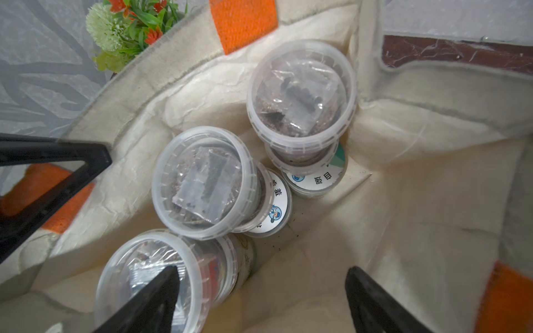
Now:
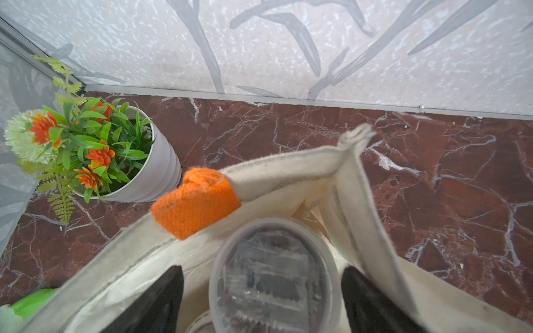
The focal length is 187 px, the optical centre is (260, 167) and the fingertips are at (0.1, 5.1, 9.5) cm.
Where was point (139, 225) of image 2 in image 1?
[198, 14]
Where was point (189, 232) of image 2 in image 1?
[232, 46]
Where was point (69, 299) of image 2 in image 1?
[146, 73]
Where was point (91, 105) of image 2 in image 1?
out of view
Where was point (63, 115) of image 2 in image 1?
out of view
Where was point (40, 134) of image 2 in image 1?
[116, 2]
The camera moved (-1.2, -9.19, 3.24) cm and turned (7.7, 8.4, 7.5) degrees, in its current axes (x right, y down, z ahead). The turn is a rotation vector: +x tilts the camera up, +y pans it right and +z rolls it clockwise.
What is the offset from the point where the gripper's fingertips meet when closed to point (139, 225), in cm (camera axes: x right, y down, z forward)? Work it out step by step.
In image 1: (198, 14)
Lens distortion: small, but non-square pixels can throw off triangulation
Estimated depth ≈ 9.1 cm
Right of the camera ≈ -5.8 cm
Down from the camera ≈ 2.6 cm
From the fingertips = (right, down, depth) − fingertips = (-5.8, 2.6, 9.1) − (0.1, 5.1, 9.5) = (-5.9, -2.5, -0.4) cm
Between the fingers? no
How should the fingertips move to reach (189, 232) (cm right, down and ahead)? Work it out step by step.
In image 1: (232, 46)
Lens distortion: small, but non-square pixels can throw off triangulation
Estimated depth ≈ 10.0 cm
Right of the camera ≈ -3.8 cm
Down from the camera ≈ 3.2 cm
From the fingertips = (right, down, depth) − fingertips = (-3.8, 3.2, 10.0) − (0.1, 5.1, 9.5) = (-3.9, -1.9, 0.5) cm
Between the fingers? maybe
